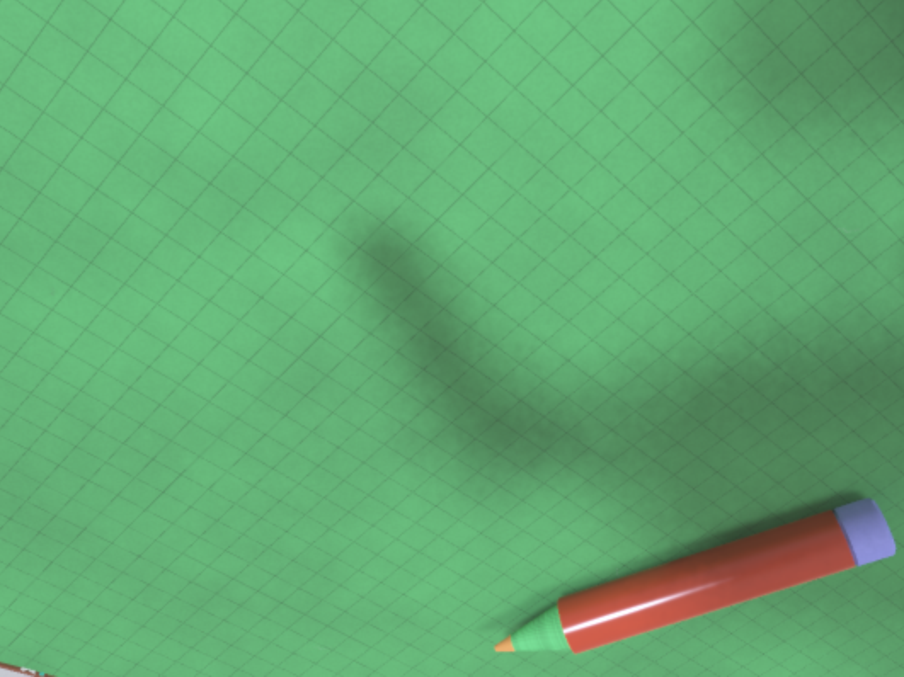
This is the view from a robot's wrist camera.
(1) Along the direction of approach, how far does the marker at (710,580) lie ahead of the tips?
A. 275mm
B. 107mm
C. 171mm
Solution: B.
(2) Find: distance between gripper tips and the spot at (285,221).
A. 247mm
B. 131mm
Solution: B.
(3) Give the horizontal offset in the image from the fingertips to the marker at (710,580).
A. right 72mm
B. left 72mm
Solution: A.
